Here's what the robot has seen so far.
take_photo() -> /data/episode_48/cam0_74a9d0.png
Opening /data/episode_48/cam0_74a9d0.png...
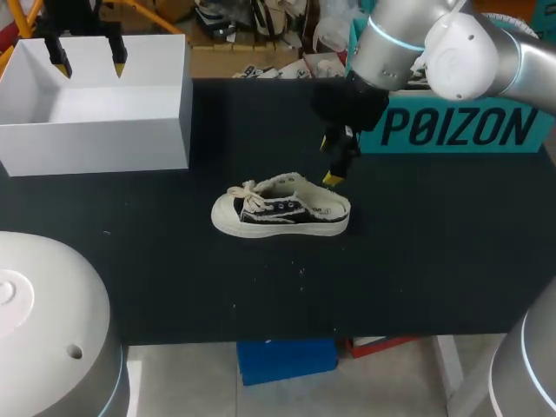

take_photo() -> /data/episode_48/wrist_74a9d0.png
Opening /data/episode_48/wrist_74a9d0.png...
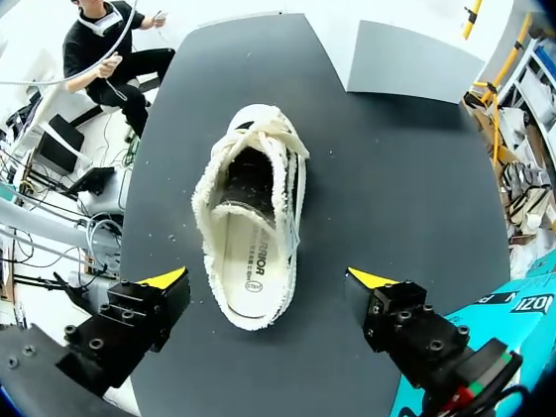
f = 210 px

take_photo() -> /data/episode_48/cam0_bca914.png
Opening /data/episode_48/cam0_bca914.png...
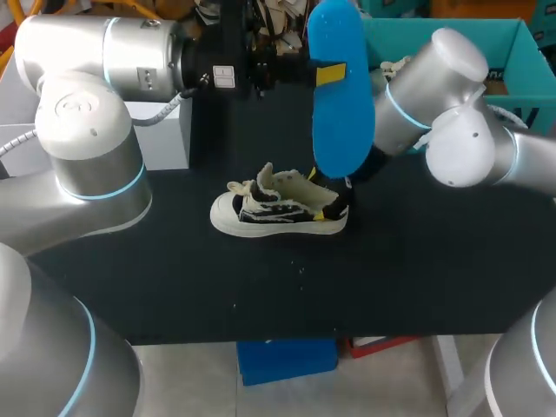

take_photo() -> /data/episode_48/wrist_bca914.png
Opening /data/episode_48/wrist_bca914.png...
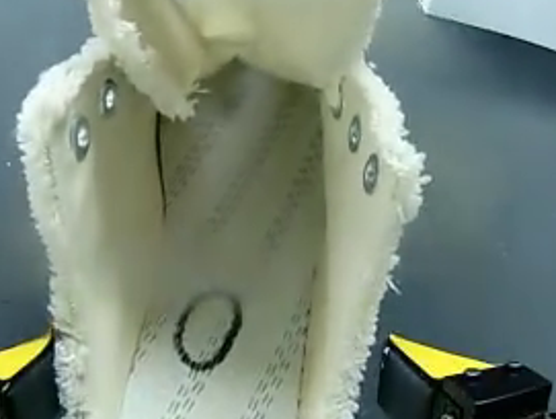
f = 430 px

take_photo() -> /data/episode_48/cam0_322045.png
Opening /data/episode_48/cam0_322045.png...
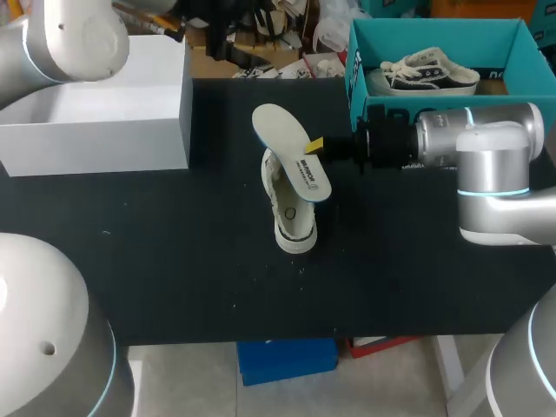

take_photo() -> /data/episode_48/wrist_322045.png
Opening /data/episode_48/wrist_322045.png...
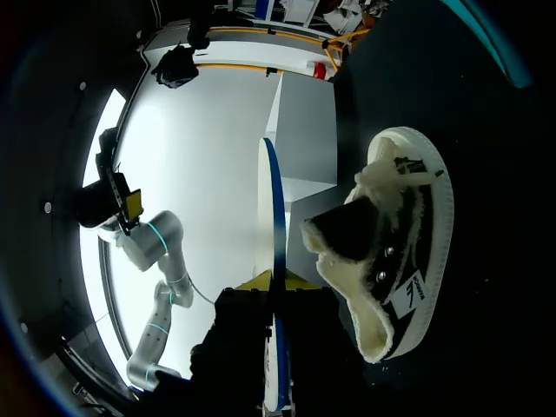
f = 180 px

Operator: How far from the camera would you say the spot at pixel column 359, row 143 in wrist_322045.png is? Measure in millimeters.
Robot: 298 mm
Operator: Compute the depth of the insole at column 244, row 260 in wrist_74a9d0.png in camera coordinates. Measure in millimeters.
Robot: 211 mm
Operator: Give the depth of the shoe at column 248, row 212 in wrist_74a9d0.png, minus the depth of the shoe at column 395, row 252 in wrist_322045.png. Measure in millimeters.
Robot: 56 mm
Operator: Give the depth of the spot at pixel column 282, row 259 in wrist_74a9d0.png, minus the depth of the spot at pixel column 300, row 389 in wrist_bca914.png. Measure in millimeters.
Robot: 26 mm
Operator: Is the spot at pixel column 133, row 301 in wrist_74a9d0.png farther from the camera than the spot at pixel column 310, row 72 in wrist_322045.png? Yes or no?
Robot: No
